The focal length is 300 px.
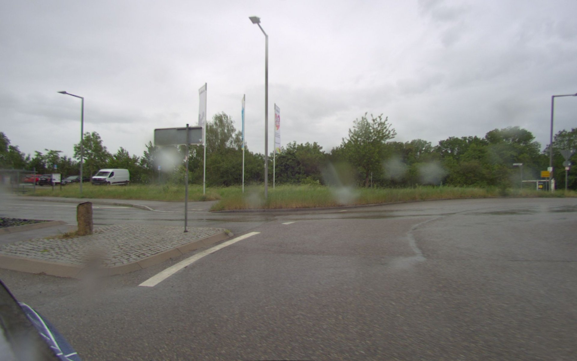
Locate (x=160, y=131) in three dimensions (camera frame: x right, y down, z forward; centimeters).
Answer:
(-330, -126, 803)

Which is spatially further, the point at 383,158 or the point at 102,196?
the point at 383,158

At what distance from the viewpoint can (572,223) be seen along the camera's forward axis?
7.95 metres

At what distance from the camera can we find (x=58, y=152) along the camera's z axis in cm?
5032

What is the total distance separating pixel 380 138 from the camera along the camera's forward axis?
25.9 metres

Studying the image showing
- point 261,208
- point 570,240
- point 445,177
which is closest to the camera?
point 570,240

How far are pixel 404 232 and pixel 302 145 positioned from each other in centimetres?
6070

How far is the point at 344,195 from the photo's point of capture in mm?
14508

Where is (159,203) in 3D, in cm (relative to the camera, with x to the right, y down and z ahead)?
(-777, 145, 1865)

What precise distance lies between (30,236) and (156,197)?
1200cm

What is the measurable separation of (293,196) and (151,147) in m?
40.0

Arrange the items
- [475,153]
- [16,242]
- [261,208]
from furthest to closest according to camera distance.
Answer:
[475,153] > [261,208] > [16,242]

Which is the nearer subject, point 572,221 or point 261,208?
point 572,221

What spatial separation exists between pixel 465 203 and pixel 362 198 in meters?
4.89

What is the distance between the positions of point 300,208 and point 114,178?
3744 centimetres

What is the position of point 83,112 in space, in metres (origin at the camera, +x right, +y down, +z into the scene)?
(-16.82, -5.43, 25.18)

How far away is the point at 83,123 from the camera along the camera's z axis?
82.6ft

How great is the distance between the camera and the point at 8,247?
6.33 meters

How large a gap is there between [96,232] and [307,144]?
6108 centimetres

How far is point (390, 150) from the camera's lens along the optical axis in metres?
25.6

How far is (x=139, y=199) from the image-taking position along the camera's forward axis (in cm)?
2130

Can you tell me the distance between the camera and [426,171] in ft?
170

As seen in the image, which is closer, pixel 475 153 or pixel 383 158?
pixel 383 158
